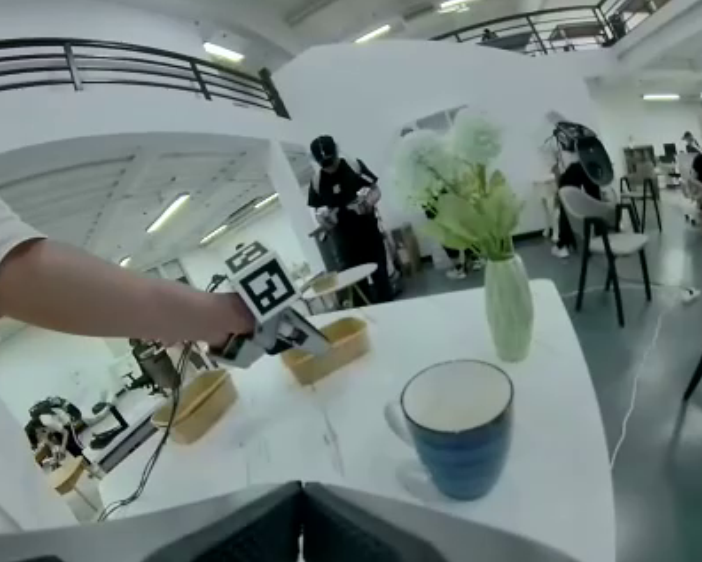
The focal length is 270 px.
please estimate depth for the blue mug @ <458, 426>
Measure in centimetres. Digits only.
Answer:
13.9
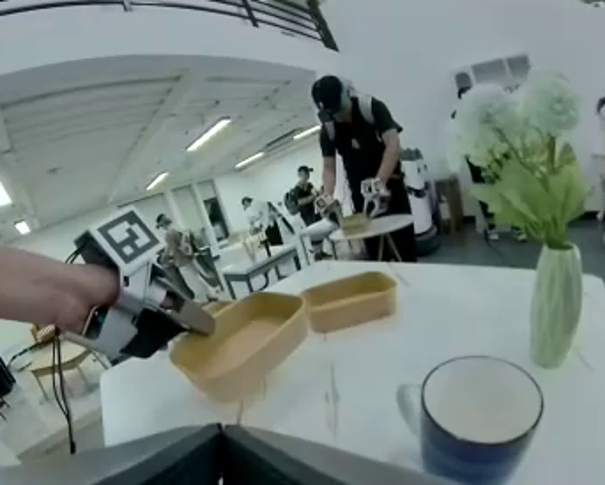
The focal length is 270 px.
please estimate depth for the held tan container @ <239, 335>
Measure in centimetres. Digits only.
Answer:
35.3
